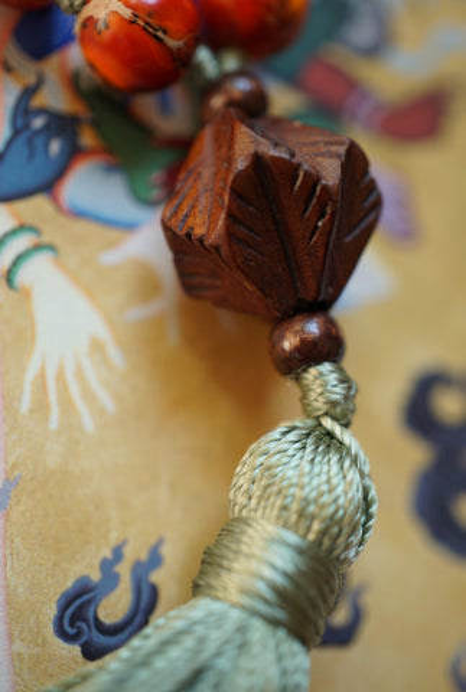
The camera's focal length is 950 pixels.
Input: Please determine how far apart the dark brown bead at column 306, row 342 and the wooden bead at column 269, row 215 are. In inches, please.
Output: My estimate is 0.5 inches.
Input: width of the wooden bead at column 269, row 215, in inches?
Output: The wooden bead at column 269, row 215: about 0.8 inches.
